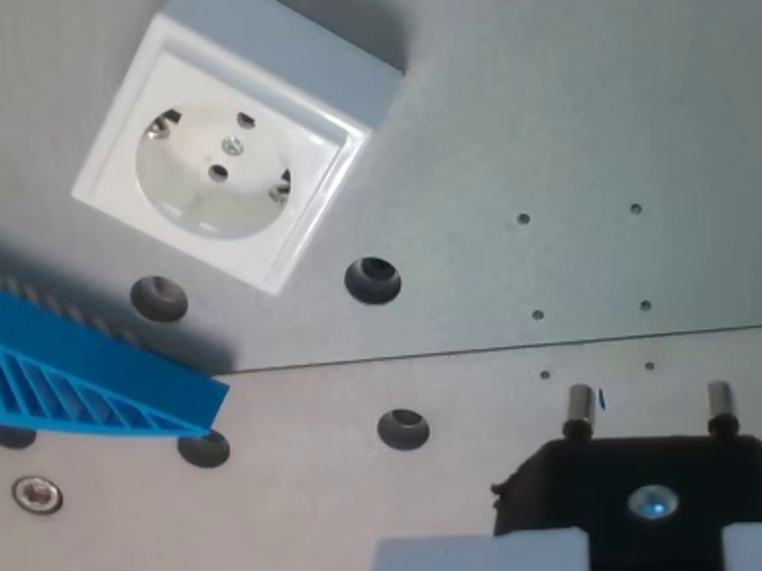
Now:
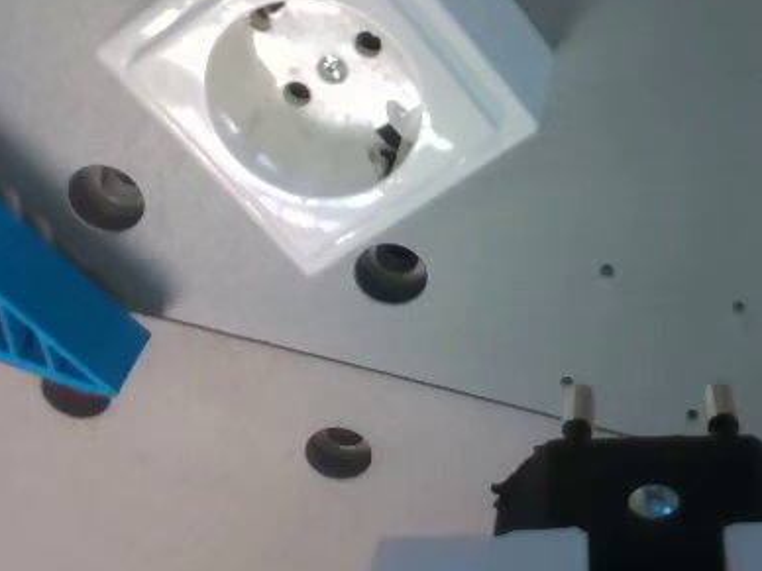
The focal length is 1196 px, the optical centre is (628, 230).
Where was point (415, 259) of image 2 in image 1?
[389, 265]
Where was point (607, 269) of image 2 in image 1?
[523, 218]
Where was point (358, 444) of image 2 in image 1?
[416, 420]
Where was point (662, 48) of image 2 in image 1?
[477, 38]
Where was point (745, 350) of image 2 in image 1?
[658, 240]
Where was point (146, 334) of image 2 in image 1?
[225, 387]
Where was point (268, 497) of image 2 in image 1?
[369, 481]
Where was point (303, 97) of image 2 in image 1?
[224, 173]
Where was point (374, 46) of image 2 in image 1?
[249, 119]
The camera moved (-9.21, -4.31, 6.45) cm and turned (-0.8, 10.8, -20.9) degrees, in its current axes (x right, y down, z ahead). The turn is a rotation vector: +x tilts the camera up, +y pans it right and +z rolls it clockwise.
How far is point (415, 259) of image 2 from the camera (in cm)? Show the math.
Match in image 1: (389, 265)
Lens distortion: small
Without the rotation = (389, 265) rotated by (0.8, -10.8, 20.9) degrees = (154, 115)
Shift in x = 154 - 415 = -261 px
Pixels from centre = 154 - 628 = -474 px
Depth = (focal length * move right - pixels from centre * move ahead) / shift = (1196 * (-9.21) - (-474) * 6.45) / (-261) = (-11015.16 - (-3057.3)) / (-261) = -7957.86 / (-261) = 30.5 cm
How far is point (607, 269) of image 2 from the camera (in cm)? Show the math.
Match in image 1: (523, 218)
Lens distortion: small
Without the rotation = (523, 218) rotated by (0.8, -10.8, 20.9) degrees = (309, 121)
Shift in x = 309 - 607 = -298 px
Pixels from centre = 309 - 628 = -319 px
Depth = (focal length * move right - pixels from centre * move ahead) / shift = (1196 * (-9.21) - (-319) * 6.45) / (-298) = (-11015.16 - (-2057.55)) / (-298) = -8957.61 / (-298) = 30.1 cm
